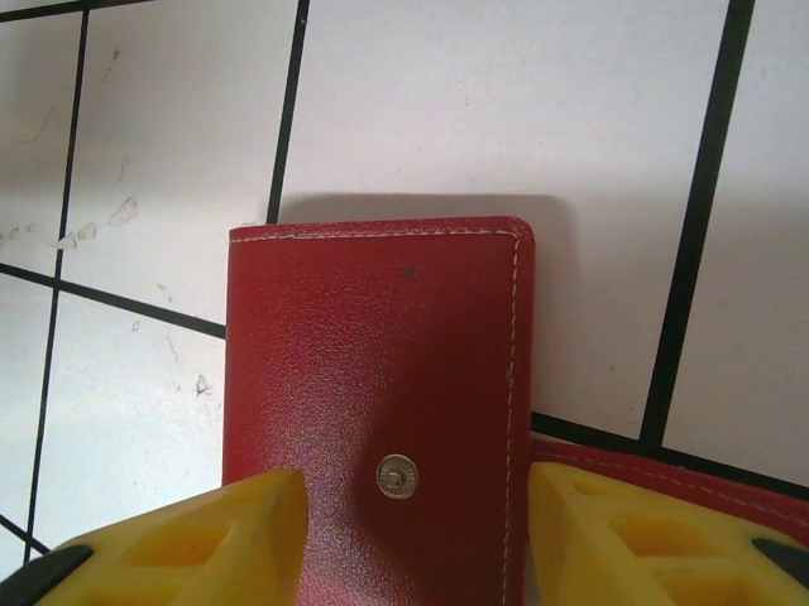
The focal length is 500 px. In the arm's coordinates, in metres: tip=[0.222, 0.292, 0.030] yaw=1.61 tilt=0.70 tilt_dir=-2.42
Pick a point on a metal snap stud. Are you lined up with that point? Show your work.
Metal snap stud: pixel (398, 476)
Where the gripper would land if lowered vertically: (430, 483)
Offset right in the image ≈ -0.007 m
Offset up in the image ≈ 0.000 m
Image right, in the arm's axes = (cos(yaw), sin(yaw)) = (cos(1.61), sin(1.61)) = (-0.039, 0.999)
Image up, in the arm's axes = (-sin(yaw), cos(yaw)) = (-0.999, -0.039)
Move = offset right · image right + offset up · image up = -0.007 · (-0.039, 0.999) + 0.000 · (-0.999, -0.039) = (0.000, -0.007) m
Target = tip + move = (0.222, 0.292) + (0.000, -0.007) = (0.222, 0.285) m
Length of the move = √(0.000² + (-0.007)²) = 0.007 m
Lined up (within 0.02 m)? 0.007 < 0.02, so yes
